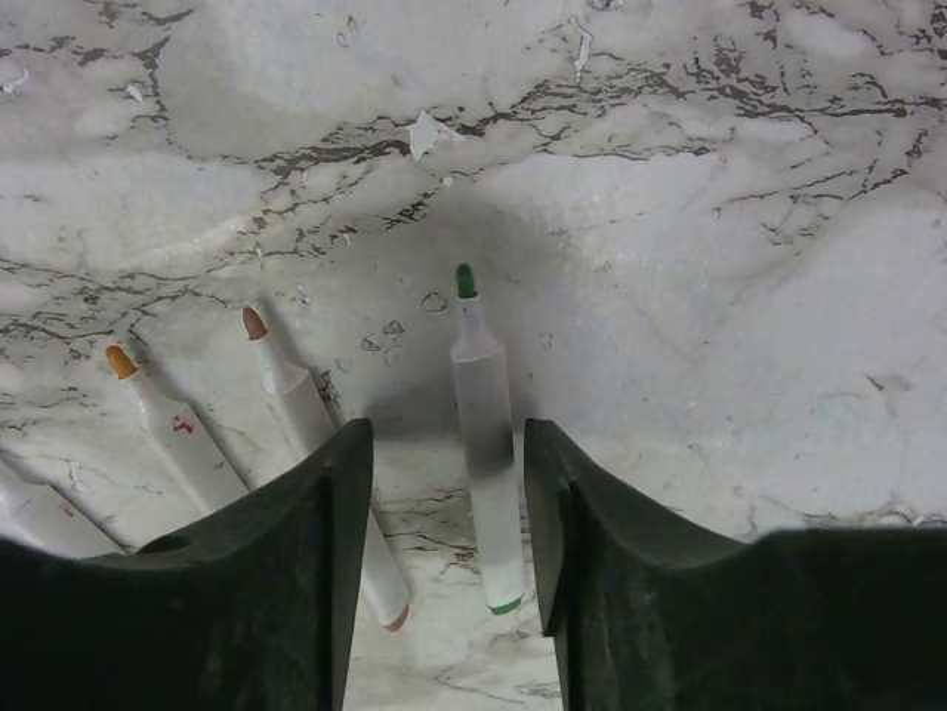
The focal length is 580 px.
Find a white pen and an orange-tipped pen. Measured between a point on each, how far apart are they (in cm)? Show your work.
White pen: at (175, 433), depth ≈ 14.1 cm
Orange-tipped pen: at (120, 362), depth ≈ 13.3 cm
Offset in the image plane ≈ 1.9 cm
Depth offset = 14.1 − 13.3 = 0.8 cm
Distance = √(offset in the image plane² + depth offset²) = √(1.9² + 0.8²) = 2.1 cm
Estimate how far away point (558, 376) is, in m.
0.148
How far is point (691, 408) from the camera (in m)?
0.156
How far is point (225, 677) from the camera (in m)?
0.063
